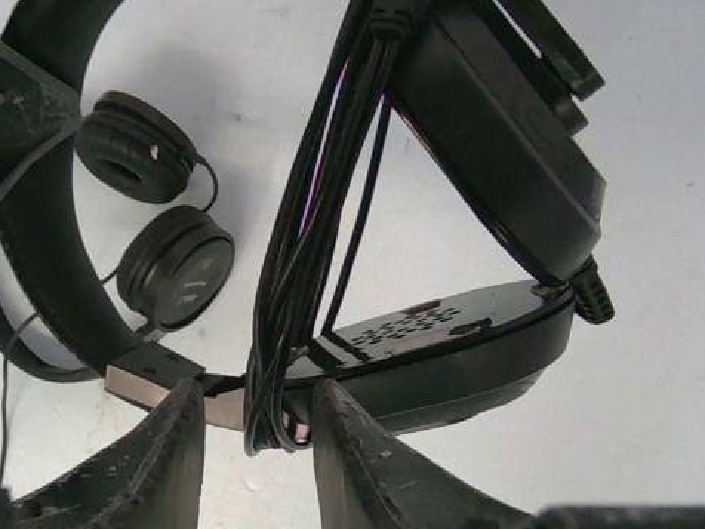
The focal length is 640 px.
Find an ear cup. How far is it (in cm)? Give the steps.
Location: (181, 255)
Edges: (141, 311), (211, 220)
Apparent size = sqrt((211 - 141)^2 + (311 - 220)^2) = 115 px
Actual size ≈ 6.2 cm
Distance from the camera = focal length * actual size / apparent size = 640 * 6.2 / 115 = 34.5 cm
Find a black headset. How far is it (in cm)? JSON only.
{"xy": [439, 360], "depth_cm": 16.8}
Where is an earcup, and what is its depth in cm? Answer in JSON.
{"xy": [134, 145], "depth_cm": 33.6}
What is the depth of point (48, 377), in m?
0.396
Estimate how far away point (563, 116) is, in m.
0.161
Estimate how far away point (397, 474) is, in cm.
8.8
